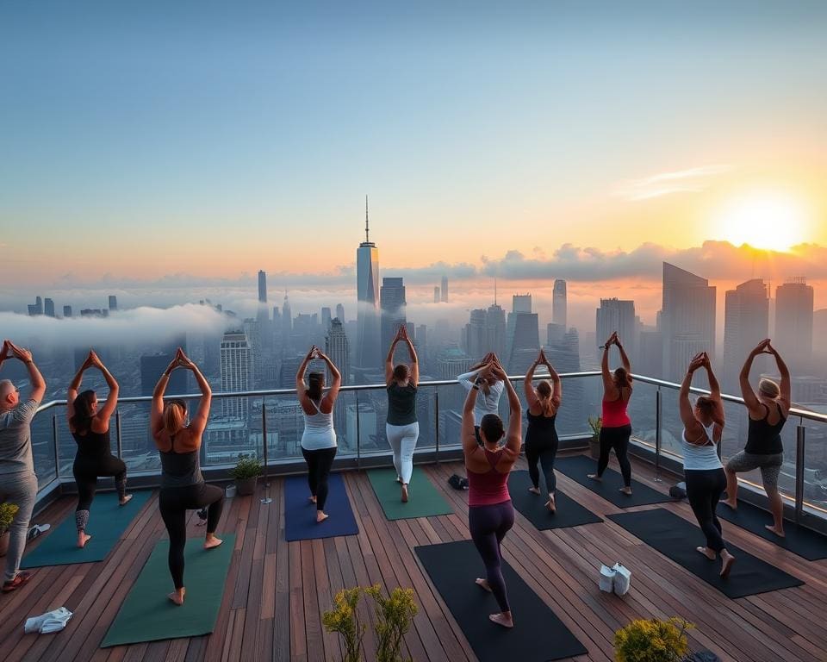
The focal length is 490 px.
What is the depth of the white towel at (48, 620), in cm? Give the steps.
Edges: (24, 630), (72, 614)
True size ≈ 36.9 cm
Size in the image = √((72 − 24)² + (630 − 614)²) = 51 px
Depth = focal length × true size / size in the image = 490 × 36.9 / 51 = 354.5 cm
